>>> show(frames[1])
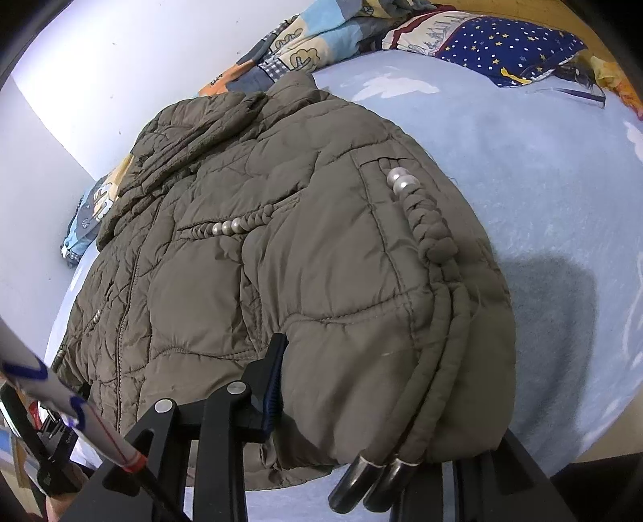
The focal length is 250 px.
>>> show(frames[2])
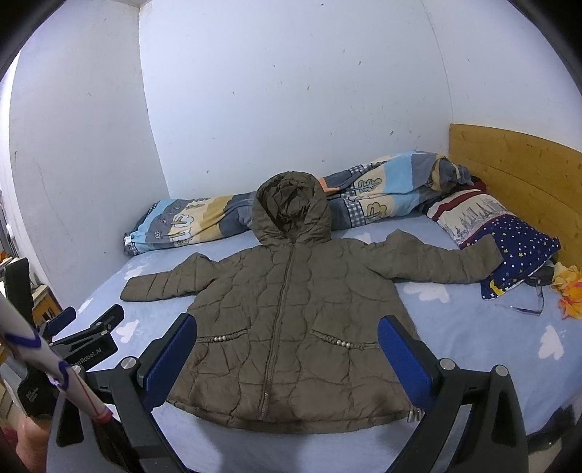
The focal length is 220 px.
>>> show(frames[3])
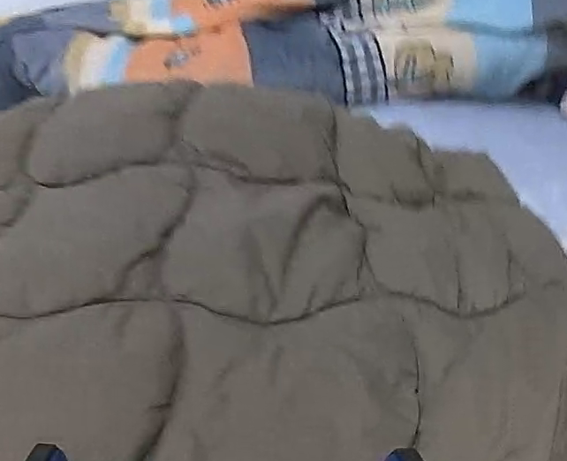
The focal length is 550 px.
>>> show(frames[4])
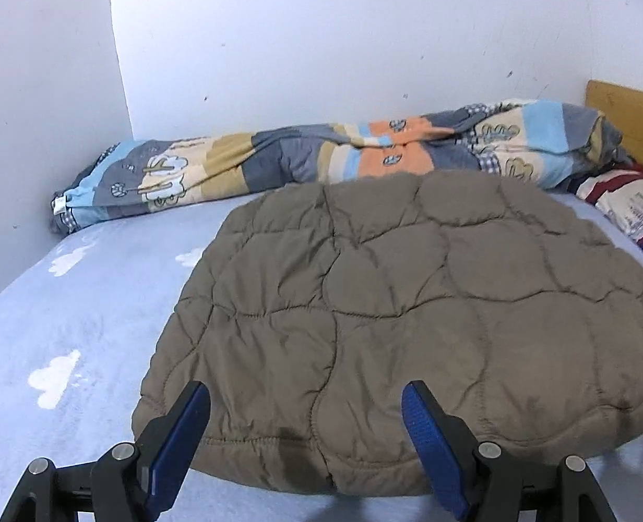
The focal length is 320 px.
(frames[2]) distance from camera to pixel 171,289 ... 642 millimeters
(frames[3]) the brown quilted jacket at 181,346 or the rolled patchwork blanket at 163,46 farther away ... The rolled patchwork blanket
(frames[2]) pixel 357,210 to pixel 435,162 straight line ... 382 millimeters
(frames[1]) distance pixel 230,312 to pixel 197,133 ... 283 millimeters
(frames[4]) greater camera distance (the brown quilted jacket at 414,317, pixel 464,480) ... The brown quilted jacket at 414,317
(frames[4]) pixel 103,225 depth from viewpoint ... 728 millimeters
